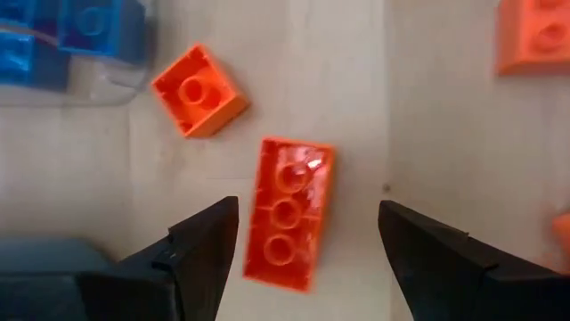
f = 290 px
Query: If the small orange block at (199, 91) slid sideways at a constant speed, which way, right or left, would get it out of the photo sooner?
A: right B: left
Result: B
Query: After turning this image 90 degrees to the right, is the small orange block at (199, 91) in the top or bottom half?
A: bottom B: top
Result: B
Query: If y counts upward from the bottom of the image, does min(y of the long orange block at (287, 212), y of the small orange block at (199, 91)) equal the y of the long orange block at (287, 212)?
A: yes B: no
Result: A
